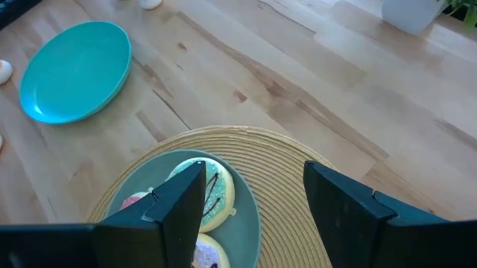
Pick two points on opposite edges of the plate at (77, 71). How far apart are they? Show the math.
Real size: about 19.4 cm
Edge pixels: (25, 112), (127, 36)
Size in pixels = sqrt((127 - 25)^2 + (112 - 36)^2) = 127 px
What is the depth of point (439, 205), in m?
0.248
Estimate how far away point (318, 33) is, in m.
0.356
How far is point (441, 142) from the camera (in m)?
0.270
